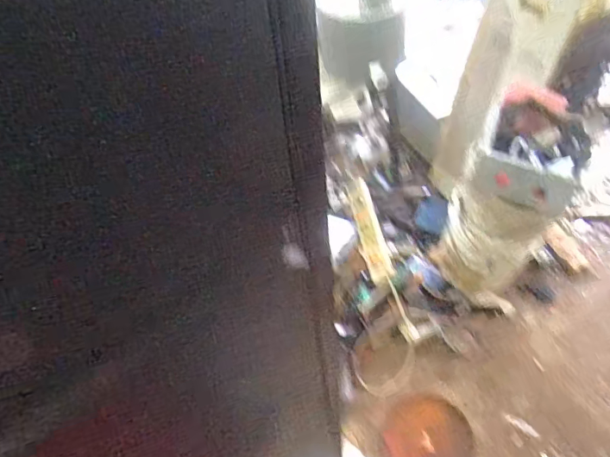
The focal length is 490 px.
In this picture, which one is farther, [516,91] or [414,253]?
[414,253]

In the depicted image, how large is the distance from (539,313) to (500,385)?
312 mm

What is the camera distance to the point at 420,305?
4.775 feet

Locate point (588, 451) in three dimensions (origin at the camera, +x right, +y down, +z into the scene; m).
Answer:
(0.774, 0.610, 1.234)

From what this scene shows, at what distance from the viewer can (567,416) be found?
1291 mm

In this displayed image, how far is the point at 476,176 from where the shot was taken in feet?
3.96

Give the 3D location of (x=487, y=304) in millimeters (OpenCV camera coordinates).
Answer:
(591, 247, 1502)

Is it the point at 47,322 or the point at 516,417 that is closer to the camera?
the point at 47,322

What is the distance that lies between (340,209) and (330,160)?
257mm

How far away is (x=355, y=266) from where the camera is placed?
156.1 cm

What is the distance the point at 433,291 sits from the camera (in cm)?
146.2

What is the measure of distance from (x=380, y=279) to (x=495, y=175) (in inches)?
20.24

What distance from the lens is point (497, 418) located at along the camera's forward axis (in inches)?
52.39

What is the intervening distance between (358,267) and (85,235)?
89.8 cm

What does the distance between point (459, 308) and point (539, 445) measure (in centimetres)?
44.1

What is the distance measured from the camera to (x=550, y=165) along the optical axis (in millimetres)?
1103

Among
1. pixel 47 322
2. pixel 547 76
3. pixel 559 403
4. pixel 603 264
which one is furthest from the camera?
pixel 603 264

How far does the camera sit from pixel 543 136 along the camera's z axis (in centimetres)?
118.9

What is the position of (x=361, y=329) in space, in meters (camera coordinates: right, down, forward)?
(0.178, 0.314, 1.493)

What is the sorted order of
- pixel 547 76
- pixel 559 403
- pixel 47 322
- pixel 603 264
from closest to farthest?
pixel 47 322 < pixel 547 76 < pixel 559 403 < pixel 603 264

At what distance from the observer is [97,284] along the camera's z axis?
921 millimetres

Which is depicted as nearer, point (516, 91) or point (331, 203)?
point (516, 91)

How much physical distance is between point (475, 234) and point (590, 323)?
559 millimetres
